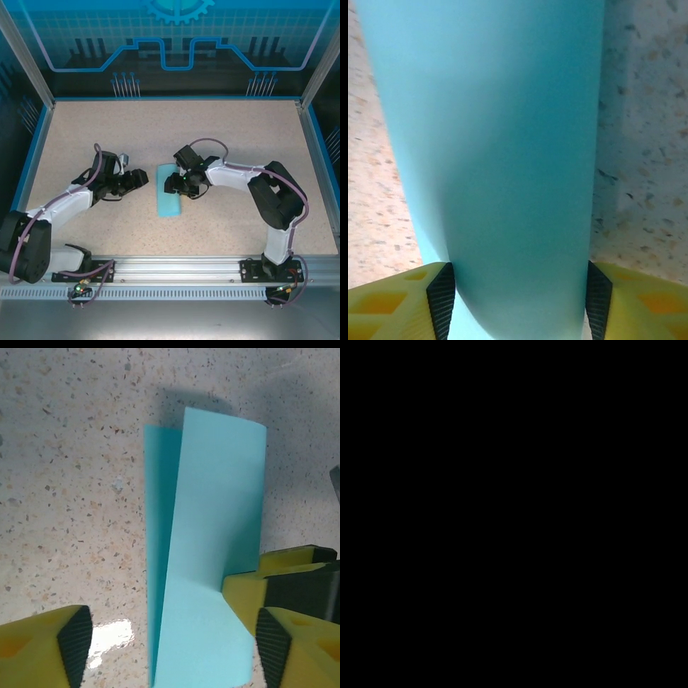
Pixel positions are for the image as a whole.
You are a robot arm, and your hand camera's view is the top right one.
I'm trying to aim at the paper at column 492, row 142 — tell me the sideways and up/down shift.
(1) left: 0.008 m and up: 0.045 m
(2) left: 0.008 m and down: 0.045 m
(1)
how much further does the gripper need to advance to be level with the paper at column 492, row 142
0.007 m
